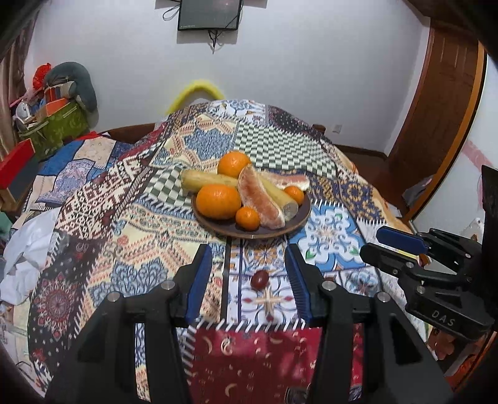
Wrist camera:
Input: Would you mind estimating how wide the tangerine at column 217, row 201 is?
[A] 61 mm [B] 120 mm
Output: [A] 61 mm
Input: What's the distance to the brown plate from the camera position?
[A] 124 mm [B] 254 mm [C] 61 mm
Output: [B] 254 mm
